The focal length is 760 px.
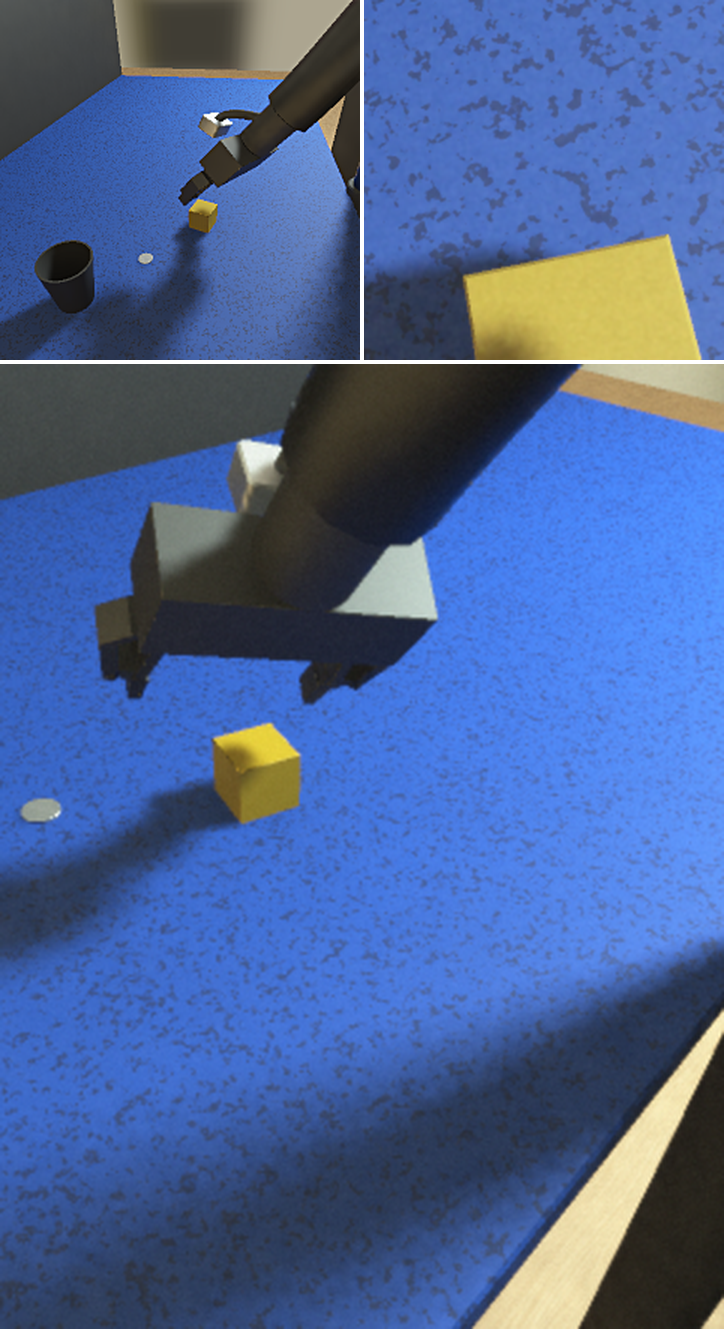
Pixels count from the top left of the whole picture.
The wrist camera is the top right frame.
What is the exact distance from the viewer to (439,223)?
0.653ft

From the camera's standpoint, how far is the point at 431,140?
20.6 cm

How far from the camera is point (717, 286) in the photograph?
18.6 centimetres

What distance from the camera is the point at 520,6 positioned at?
0.21 metres
